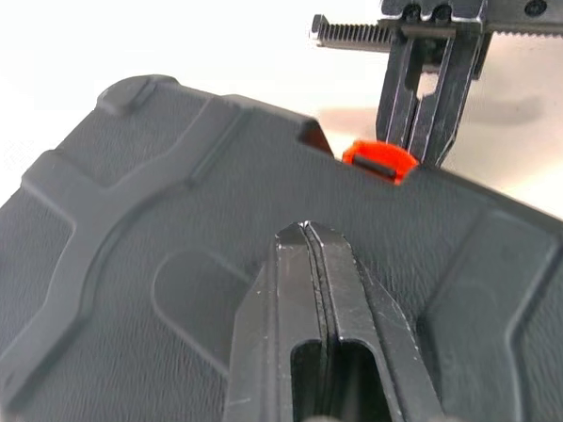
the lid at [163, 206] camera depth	0.14 m
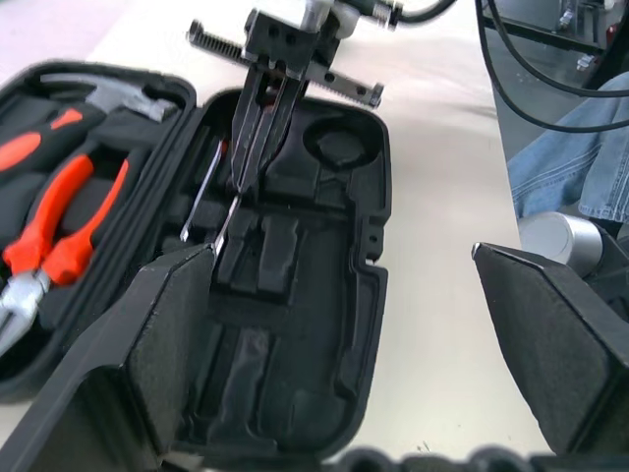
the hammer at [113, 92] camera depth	0.29 m
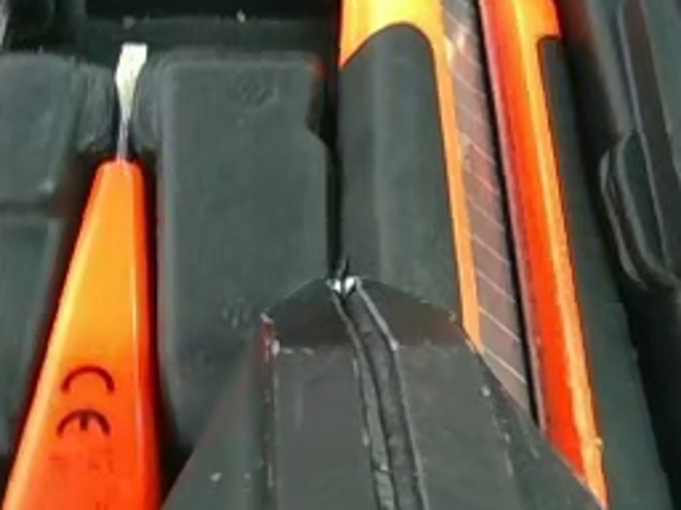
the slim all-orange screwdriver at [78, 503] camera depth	0.10 m
